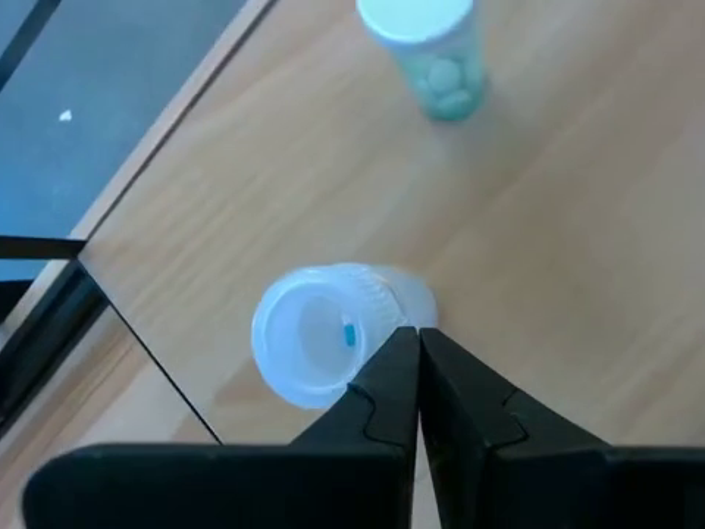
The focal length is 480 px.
Where along the depth axis is the spot at (505, 25), counting from the camera, in cm? Format: JSON Answer: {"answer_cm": 14.5}
What's the distance to the spot at (605, 304) from the camera position, in cm? Format: JSON Answer: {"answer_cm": 13.5}
Is it the case that the spot at (528, 300) is closer to the camera than the spot at (234, 94)? Format: JSON Answer: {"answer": true}
camera to the spot at (616, 353) distance pls
(Unit: cm) Format: JSON Answer: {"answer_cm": 12.9}
Does the spot at (473, 241) lie beyond 24 centimeters of the camera? Format: JSON Answer: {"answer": false}
At what distance from the camera does the spot at (592, 202) appear, in cm? Format: JSON Answer: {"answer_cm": 13.6}
Between the spot at (616, 353) and the spot at (505, 25), how far is it, in cm? Format: JSON Answer: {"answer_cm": 10.4}
